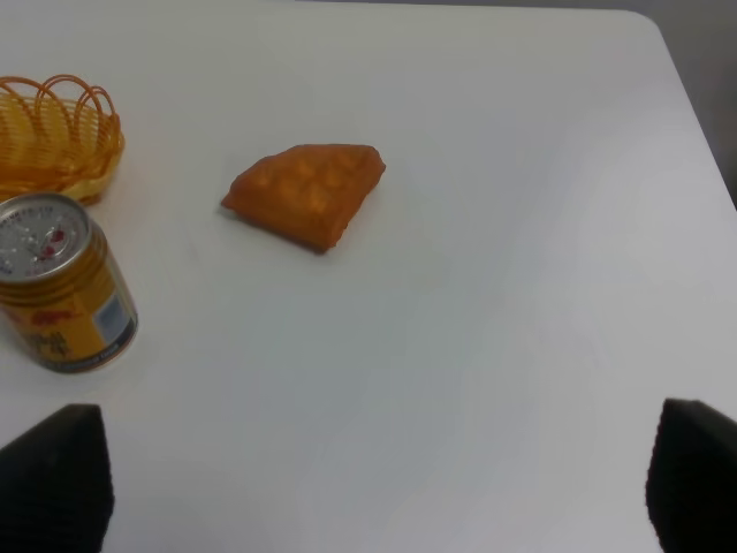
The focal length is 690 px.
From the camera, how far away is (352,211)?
0.466 metres

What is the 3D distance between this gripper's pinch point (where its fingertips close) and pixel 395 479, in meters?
0.263

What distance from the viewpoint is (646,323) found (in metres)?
0.439

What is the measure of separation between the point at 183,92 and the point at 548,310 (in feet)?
1.090

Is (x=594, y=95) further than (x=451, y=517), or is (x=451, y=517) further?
(x=594, y=95)

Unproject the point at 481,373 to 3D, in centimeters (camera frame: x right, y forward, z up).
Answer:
(6.9, 41.3, -5.5)

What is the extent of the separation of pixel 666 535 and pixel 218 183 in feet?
1.416

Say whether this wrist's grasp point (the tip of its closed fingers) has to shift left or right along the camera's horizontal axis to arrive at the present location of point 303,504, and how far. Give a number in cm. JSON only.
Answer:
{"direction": "left", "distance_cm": 3.7}

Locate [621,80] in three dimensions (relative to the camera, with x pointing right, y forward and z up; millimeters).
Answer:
(213, 585, 168)

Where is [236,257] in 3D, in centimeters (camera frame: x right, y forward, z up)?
(-8.5, 45.9, 1.6)

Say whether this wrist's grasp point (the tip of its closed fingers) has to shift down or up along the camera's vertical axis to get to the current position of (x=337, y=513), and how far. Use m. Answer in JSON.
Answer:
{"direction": "down", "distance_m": 0.089}

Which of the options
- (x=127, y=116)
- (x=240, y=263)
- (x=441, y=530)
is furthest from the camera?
(x=127, y=116)

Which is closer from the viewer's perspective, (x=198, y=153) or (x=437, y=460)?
(x=437, y=460)

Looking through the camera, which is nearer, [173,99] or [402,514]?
[402,514]

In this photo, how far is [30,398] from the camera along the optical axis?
0.392m

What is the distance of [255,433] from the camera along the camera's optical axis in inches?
15.14

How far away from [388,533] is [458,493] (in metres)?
0.043

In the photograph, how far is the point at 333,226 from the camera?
0.449 meters

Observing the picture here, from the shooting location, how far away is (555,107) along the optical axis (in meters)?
0.562

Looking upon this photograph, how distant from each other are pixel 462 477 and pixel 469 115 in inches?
11.73

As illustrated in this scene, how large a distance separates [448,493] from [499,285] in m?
0.145

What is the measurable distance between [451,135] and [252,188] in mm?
169

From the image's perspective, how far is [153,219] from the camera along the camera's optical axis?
47.7 centimetres

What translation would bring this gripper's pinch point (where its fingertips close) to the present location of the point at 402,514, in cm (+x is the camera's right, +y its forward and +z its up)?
(1.4, 24.1, -9.0)

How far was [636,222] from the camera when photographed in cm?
49.0

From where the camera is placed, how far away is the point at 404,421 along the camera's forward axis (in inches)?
15.46

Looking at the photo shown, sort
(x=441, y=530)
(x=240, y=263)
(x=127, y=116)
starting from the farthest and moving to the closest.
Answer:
(x=127, y=116) > (x=240, y=263) > (x=441, y=530)
